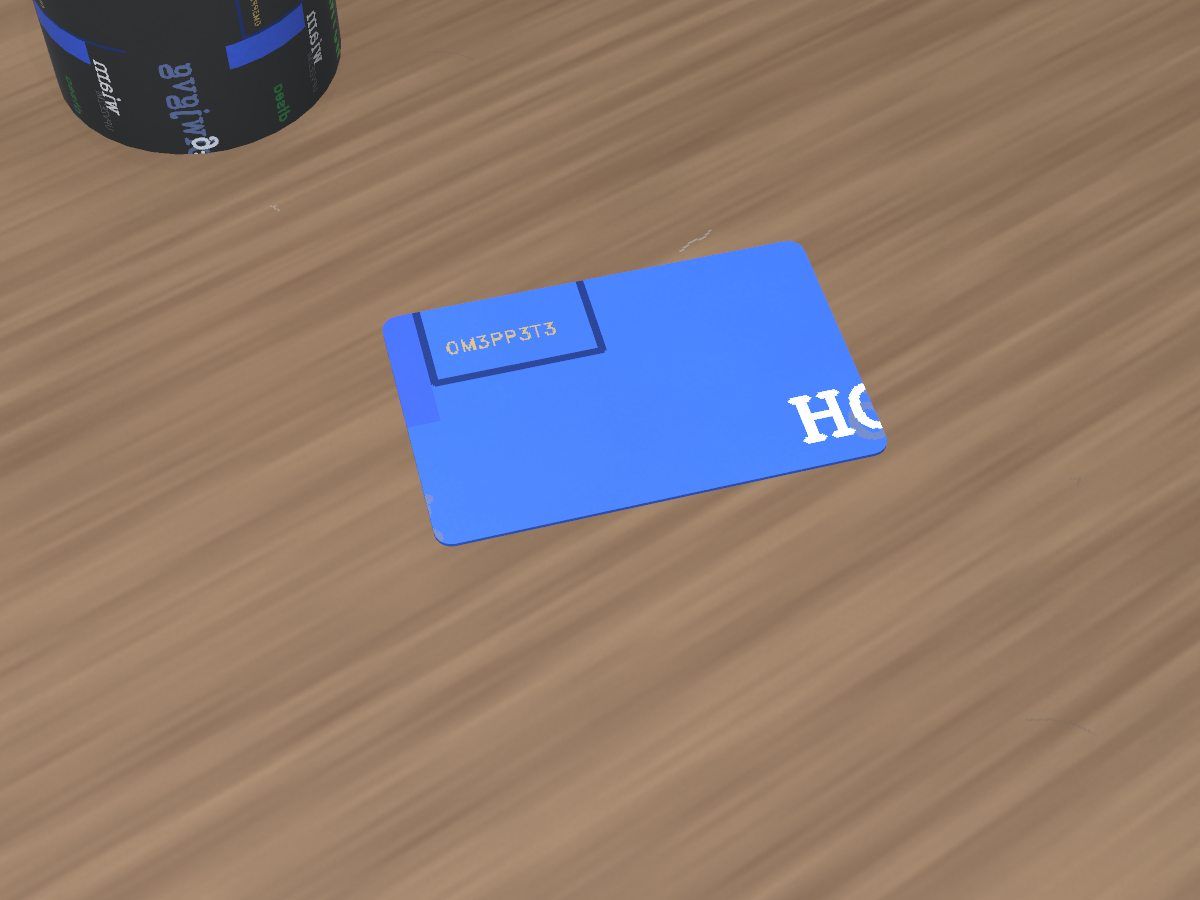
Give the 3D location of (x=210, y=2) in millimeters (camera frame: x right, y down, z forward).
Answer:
(-73, -84, 342)

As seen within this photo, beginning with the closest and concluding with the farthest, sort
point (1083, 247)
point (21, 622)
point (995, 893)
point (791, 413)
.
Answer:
1. point (995, 893)
2. point (21, 622)
3. point (791, 413)
4. point (1083, 247)

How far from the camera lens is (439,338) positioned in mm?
351

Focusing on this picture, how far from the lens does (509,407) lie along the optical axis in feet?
1.121

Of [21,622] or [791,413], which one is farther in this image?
[791,413]

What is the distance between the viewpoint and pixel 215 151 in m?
0.372

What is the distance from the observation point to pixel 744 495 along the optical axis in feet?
1.089

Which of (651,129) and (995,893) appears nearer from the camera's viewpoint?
(995,893)

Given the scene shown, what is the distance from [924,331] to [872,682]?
79mm

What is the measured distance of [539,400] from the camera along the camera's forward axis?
34.3 centimetres

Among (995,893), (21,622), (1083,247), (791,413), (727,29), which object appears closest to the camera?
(995,893)

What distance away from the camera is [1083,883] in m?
0.290

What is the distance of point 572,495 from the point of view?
0.330 meters

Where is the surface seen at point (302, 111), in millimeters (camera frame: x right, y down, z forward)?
(-62, -70, 377)

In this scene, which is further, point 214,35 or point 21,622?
point 214,35

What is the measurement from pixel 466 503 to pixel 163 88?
10.5cm

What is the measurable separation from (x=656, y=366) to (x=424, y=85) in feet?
0.298

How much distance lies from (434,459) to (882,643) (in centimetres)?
8.8

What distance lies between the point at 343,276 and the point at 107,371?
0.049 meters

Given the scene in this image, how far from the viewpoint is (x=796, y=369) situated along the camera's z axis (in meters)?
0.348

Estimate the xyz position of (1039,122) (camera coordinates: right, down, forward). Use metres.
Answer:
(0.094, -0.070, 0.389)

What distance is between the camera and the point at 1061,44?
40.3 cm

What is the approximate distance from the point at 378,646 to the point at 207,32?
124 mm
